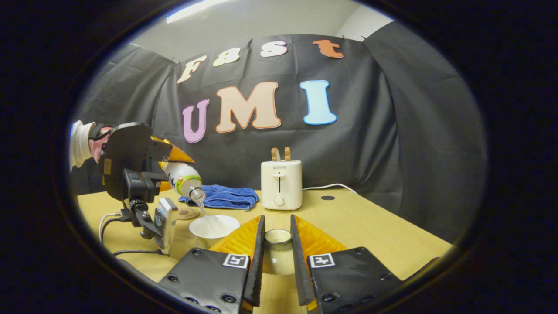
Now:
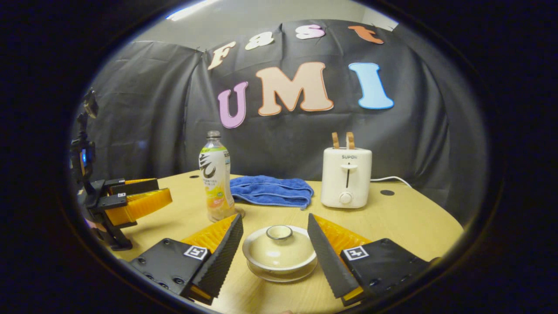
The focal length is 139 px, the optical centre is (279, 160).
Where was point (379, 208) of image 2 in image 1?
[314, 210]
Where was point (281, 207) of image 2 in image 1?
[229, 210]
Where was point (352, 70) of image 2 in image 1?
[302, 89]
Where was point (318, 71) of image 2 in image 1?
[270, 91]
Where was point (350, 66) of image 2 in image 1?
[301, 84]
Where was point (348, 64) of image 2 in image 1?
[300, 82]
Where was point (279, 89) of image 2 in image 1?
[234, 108]
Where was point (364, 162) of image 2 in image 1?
[293, 171]
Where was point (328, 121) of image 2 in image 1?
[276, 137]
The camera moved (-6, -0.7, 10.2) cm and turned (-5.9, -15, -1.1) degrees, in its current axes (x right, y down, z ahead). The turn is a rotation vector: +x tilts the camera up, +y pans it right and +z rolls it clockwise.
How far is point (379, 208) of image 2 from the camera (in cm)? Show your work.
Same point in image 1: (314, 210)
Lens distortion: too large to triangulate
Depth by eye: about 30.1 cm
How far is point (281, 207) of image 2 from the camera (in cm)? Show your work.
Same point in image 1: (229, 210)
Lens distortion: too large to triangulate
Depth by eye: about 37.3 cm
